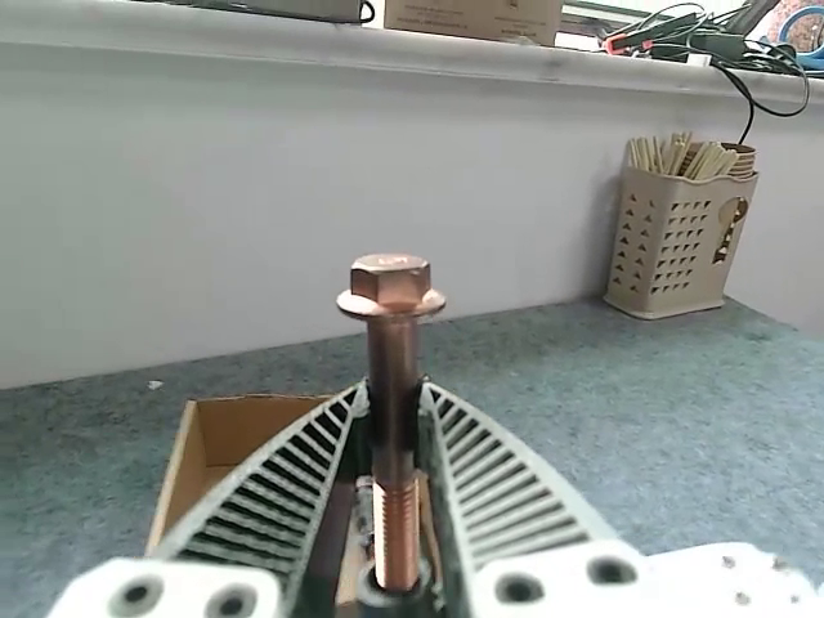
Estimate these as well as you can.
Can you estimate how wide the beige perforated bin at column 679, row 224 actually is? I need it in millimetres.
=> 143 millimetres
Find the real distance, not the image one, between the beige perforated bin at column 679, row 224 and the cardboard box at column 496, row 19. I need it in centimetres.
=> 28.2 centimetres
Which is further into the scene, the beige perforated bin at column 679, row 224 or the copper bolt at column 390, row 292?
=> the beige perforated bin
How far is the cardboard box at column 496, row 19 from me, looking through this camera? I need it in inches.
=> 21.3 inches
